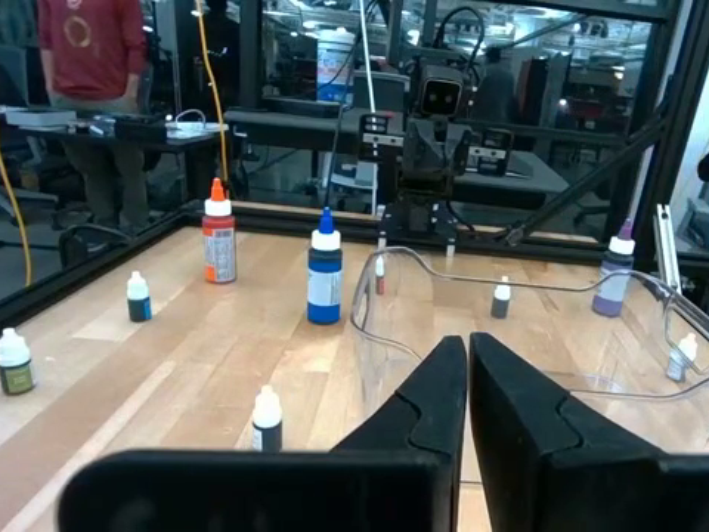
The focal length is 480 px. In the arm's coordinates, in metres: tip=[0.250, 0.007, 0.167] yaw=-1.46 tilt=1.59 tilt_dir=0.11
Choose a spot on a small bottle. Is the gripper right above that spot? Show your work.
Small bottle: pixel (15, 371)
Spot straight below the gripper: below the image
Gap right in the image ≈ -0.297 m
Gap up in the image ≈ 0.207 m
Image right, in the arm's axes = (cos(yaw), sin(yaw)) = (cos(-1.46), sin(-1.46)) = (0.111, -0.994)
Image up, in the arm's axes = (-sin(yaw), cos(yaw)) = (0.994, 0.111)
Move = gap right · image right + gap up · image up = -0.297 · (0.111, -0.994) + 0.207 · (0.994, 0.111) = (0.173, 0.318) m
Goal = tip + move = (0.250, 0.007) + (0.173, 0.318) = (0.423, 0.325) m
Length of the move = √(0.173² + 0.318²) = 0.362 m
Lined up (within 0.02 m)? 0.362 ≥ 0.02, so no
